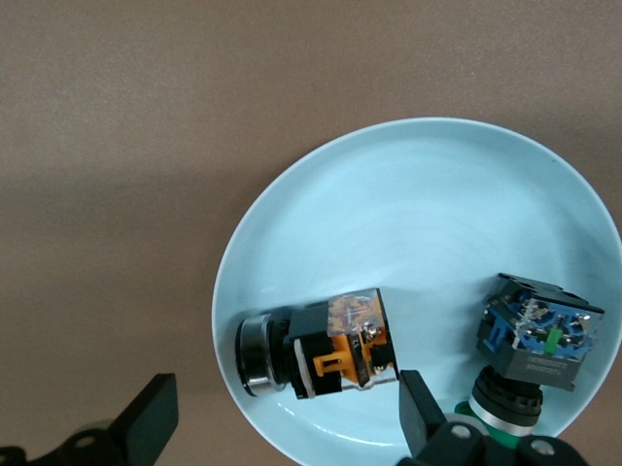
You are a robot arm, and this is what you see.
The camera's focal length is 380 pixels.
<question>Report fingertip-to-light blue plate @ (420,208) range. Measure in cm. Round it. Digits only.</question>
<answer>10</answer>
